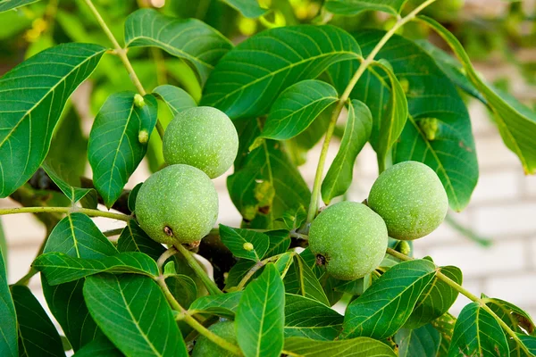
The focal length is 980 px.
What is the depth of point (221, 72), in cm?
61.0
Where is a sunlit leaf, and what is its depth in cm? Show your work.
Location: (119, 142)
Opposite edges: (104, 203), (133, 93)
Size in pixels = √((133 - 104)² + (203 - 93)²) = 114 px
True size ≈ 6.2 cm
Distance from the camera = focal length · true size / size in pixels = 980 · 6.2 / 114 = 53.3 cm
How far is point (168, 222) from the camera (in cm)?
49.5
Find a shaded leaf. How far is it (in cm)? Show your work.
Location: (274, 66)
Opposite edges: (201, 100), (347, 34)
Size in pixels = √((347 - 201)² + (100 - 34)²) = 160 px
True size ≈ 10.2 cm
Distance from the camera = focal length · true size / size in pixels = 980 · 10.2 / 160 = 62.5 cm
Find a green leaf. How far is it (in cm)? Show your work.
Location: (423, 111)
Opposite edges: (372, 30), (470, 196)
Size in pixels = √((470 - 372)² + (196 - 30)²) = 193 px
True size ≈ 13.0 cm
Distance from the camera = focal length · true size / size in pixels = 980 · 13.0 / 193 = 66.0 cm
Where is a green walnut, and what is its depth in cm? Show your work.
Location: (177, 205)
Opposite edges: (138, 220), (215, 189)
Size in pixels = √((215 - 138)² + (220 - 189)²) = 83 px
True size ≈ 4.3 cm
Distance from the camera = focal length · true size / size in pixels = 980 · 4.3 / 83 = 50.8 cm
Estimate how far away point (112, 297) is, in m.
0.47
